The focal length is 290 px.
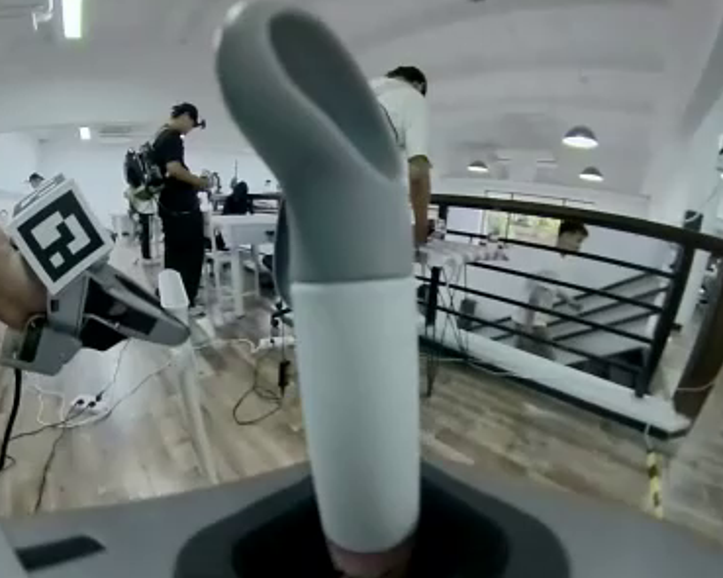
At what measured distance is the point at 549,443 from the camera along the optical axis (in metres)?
1.046

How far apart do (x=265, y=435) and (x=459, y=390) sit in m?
0.982

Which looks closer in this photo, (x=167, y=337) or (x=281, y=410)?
(x=167, y=337)

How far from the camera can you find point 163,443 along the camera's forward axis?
1024 mm

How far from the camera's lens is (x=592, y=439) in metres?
1.031

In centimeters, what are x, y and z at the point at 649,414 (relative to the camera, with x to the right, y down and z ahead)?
(142.7, 60.6, 101.3)

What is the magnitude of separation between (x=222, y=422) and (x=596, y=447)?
168.6 cm

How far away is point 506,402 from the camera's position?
1348 mm

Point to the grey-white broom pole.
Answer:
[343,373]

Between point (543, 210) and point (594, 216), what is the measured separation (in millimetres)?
261

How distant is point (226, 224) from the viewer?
1993mm

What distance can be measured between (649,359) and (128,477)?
2378 mm

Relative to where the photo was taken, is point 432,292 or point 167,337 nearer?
point 167,337

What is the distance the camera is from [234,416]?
1.231 metres

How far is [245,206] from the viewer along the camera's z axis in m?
3.363

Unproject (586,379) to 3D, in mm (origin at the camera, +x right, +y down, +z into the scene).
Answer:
(1273, 498, 1365)

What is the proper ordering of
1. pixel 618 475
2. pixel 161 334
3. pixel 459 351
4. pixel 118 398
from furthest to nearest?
pixel 459 351 > pixel 118 398 > pixel 618 475 > pixel 161 334

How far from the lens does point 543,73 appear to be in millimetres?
3448
